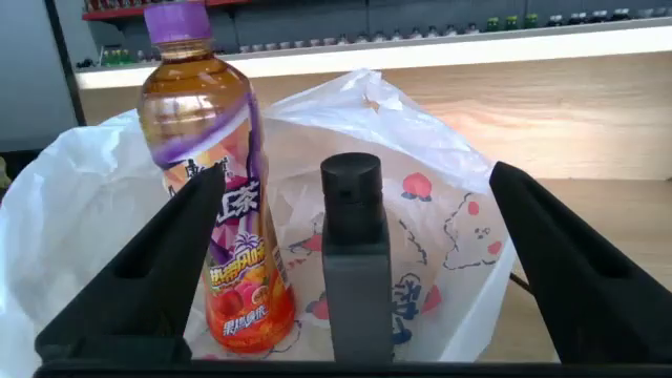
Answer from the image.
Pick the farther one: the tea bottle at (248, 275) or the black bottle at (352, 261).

tea bottle

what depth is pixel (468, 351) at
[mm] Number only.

199

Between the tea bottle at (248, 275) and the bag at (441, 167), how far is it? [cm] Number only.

16.2

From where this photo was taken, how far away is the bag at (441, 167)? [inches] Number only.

10.5

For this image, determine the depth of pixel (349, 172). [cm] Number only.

17.5

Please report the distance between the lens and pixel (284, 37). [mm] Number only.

1802

